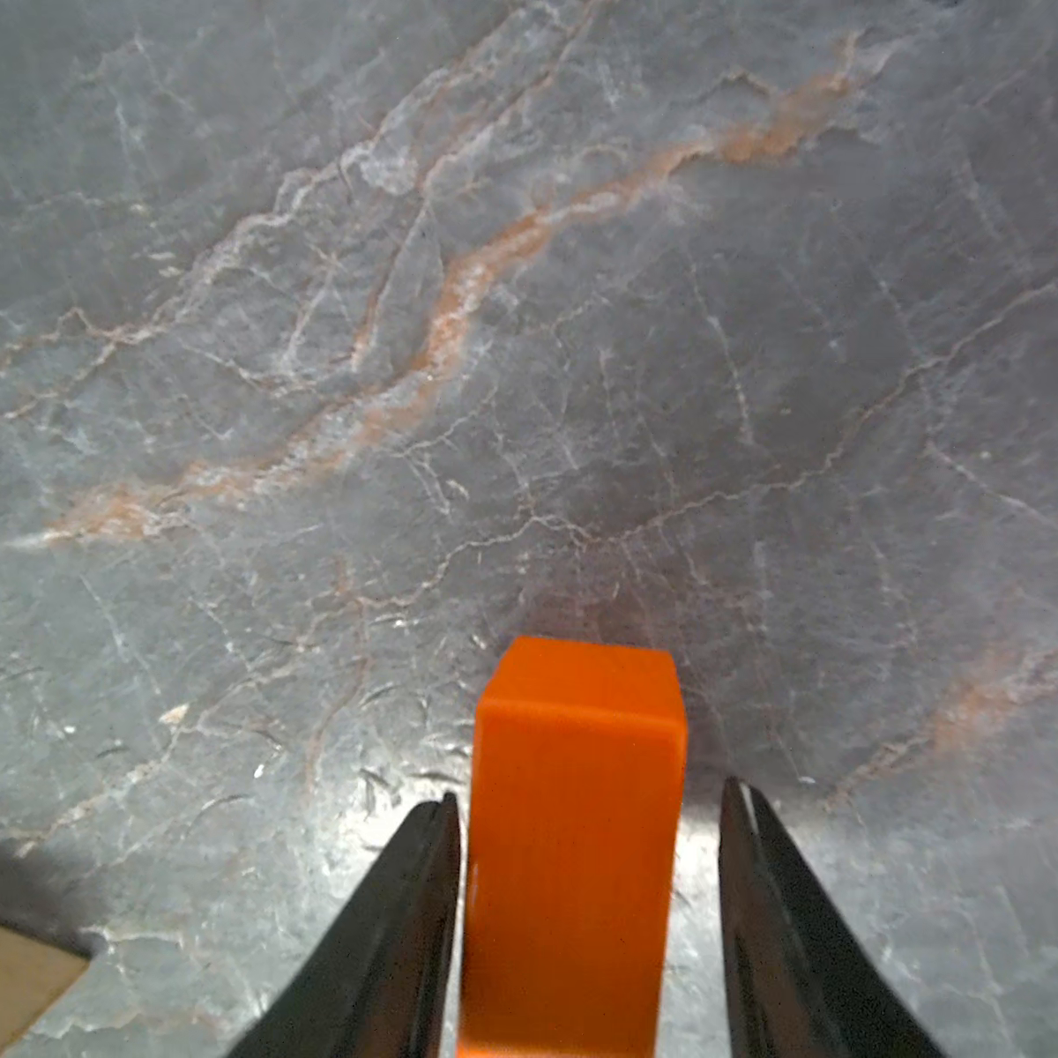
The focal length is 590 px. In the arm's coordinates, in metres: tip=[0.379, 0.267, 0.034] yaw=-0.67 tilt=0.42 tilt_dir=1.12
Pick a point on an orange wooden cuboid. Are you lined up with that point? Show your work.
Orange wooden cuboid: pixel (575, 733)
Where the gripper would land: (602, 857)
Offset right in the picture ~ -0.004 m
Offset up in the picture ~ 0.024 m
Picture right, in the arm's axes = (cos(yaw), sin(yaw)) = (cos(-0.67), sin(-0.67)) = (0.784, -0.621)
Picture up, in the arm's axes = (-sin(yaw), cos(yaw)) = (0.621, 0.784)
Move = offset right * picture right + offset up * picture up = -0.004 * (0.784, -0.621) + 0.024 * (0.621, 0.784) = (0.012, 0.021) m
New position = tip + move = (0.379, 0.267) + (0.012, 0.021) = (0.391, 0.288) m
Distance to move = sqrt(0.012**2 + 0.021**2) = 0.024 m
Lined up (within 0.02 m)? 0.024 >= 0.02, so no
